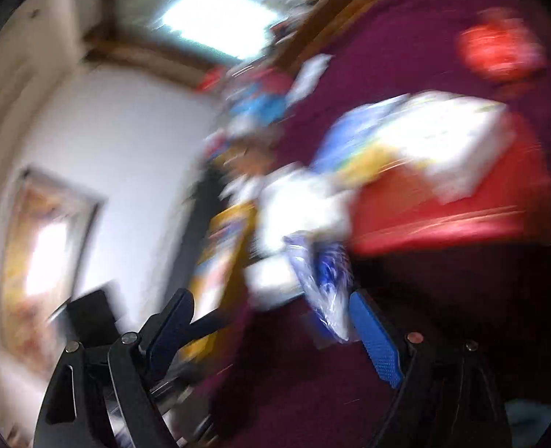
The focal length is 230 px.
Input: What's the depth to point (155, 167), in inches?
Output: Around 60.1 in.
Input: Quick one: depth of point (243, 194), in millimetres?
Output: Around 602 mm.
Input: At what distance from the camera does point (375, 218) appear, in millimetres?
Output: Around 142 mm.
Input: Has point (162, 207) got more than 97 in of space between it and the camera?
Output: Nope.
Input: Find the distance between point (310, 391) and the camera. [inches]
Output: Around 5.8 in.
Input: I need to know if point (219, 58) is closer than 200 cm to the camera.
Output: Yep.
